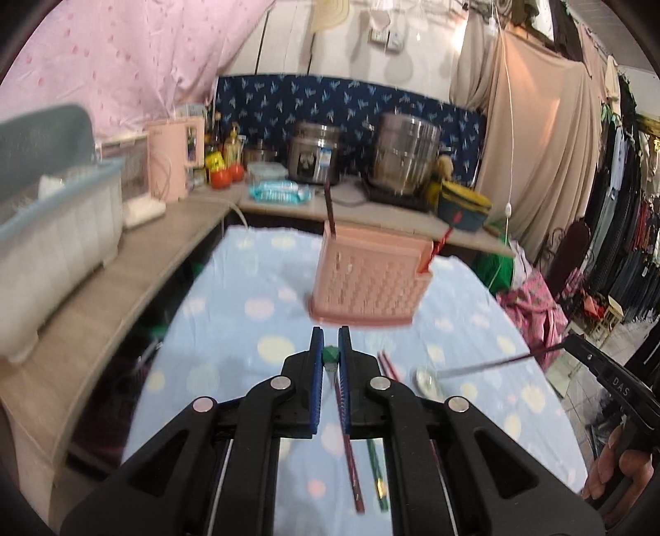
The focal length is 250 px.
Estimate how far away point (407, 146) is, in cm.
85.2
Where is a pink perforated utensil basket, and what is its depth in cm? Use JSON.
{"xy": [367, 281], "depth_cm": 36.8}
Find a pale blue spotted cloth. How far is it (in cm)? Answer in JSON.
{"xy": [241, 317], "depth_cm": 37.6}
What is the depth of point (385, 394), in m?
0.07
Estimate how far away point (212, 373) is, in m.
0.28
